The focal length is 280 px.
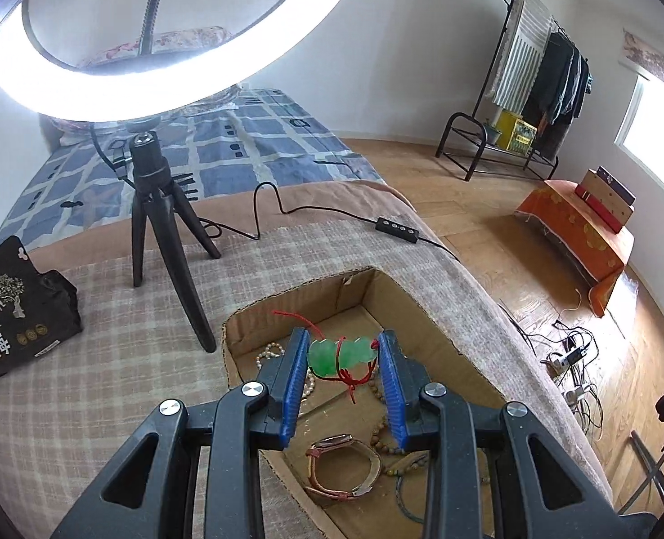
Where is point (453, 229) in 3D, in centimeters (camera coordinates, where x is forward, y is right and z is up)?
(109.4, 51.7, 16.8)

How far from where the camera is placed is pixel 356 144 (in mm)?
1569

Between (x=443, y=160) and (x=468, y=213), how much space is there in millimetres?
686

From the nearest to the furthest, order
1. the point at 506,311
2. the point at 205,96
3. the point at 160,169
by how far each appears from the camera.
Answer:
the point at 205,96
the point at 160,169
the point at 506,311

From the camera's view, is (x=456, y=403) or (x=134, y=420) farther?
(x=134, y=420)

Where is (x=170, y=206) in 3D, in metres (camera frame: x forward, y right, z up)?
(0.192, -0.130, 0.050)

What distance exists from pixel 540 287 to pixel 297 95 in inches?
60.72

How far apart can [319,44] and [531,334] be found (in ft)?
5.39

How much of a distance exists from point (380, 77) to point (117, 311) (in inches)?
68.31

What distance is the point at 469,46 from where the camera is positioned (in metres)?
1.29

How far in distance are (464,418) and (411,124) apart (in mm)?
2023

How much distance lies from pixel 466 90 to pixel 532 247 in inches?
51.46

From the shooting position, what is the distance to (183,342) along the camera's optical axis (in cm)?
24.6

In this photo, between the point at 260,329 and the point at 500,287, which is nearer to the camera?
the point at 260,329

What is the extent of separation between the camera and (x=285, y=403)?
0.07 m

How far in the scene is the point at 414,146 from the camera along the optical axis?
1.77 m

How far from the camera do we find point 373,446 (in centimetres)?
20.2

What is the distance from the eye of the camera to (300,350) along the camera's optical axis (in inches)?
4.07

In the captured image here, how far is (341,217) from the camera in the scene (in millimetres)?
429

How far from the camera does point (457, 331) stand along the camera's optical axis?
1.003ft

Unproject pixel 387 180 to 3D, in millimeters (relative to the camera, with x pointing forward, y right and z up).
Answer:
(1285, 269, 432)

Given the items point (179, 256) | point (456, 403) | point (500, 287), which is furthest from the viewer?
point (500, 287)

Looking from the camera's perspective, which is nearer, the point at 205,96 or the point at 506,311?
the point at 205,96
